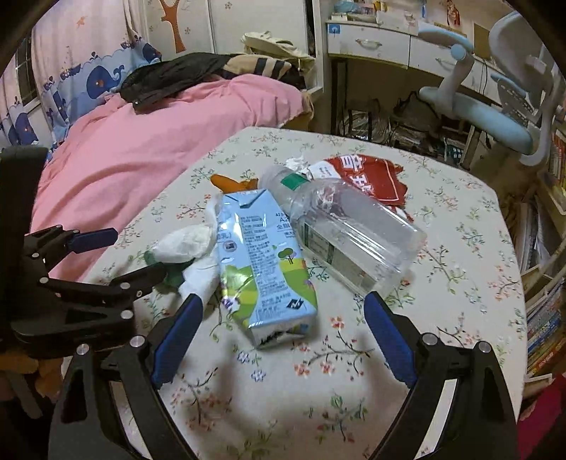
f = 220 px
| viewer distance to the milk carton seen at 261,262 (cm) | 15.2 |
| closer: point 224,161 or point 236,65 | point 224,161 |
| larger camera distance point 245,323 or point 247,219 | point 247,219 |
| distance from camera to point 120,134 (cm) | 34.4 |
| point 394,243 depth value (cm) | 13.8 |
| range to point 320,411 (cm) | 10.8 |
